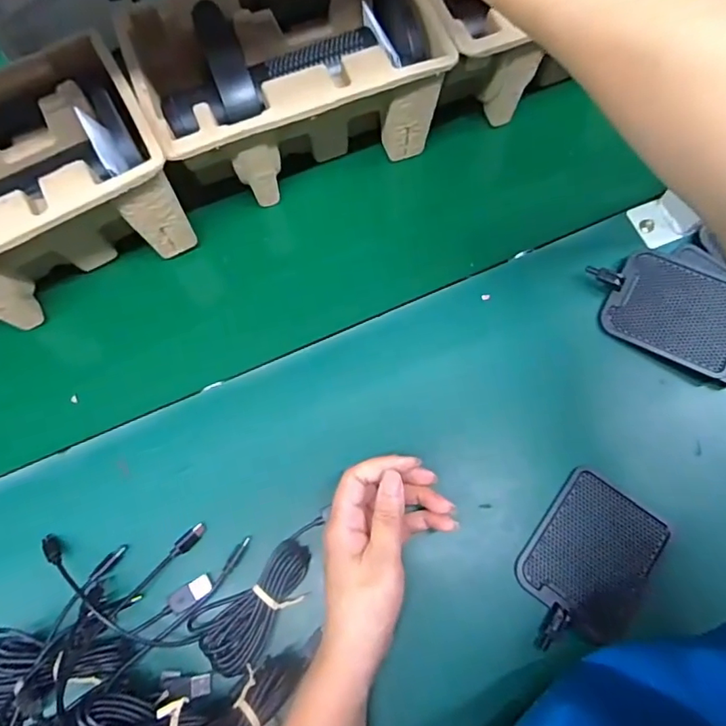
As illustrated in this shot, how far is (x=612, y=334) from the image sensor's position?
41.8 cm

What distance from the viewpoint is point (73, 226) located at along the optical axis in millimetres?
392

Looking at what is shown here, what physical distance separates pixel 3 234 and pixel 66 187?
4.9 centimetres

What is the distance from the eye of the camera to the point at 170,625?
13.44 inches

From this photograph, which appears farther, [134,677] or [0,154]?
[0,154]

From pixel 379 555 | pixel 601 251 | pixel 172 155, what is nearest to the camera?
pixel 379 555

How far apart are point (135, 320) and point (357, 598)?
0.337 m

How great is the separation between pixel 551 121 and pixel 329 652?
0.463 meters

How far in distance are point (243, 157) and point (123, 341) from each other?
0.216 m

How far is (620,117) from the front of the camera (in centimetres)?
25.8

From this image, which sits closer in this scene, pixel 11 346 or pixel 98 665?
pixel 98 665

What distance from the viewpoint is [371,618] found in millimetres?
295

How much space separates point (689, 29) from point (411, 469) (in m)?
0.273

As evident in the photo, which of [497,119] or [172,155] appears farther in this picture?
[497,119]

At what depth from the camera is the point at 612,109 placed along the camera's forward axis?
0.852ft

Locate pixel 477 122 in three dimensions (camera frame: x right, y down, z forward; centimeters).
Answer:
(10.7, -22.5, 48.5)

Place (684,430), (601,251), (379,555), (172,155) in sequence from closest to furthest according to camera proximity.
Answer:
(379,555), (172,155), (684,430), (601,251)

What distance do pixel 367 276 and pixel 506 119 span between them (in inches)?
7.50

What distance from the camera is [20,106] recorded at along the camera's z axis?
383 millimetres

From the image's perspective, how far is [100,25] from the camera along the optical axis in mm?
378

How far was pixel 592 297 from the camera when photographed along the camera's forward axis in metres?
0.424

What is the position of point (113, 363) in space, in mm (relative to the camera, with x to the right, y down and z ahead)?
(-239, 1, 497)

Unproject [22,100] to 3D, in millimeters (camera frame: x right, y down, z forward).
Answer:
(-251, -193, 383)
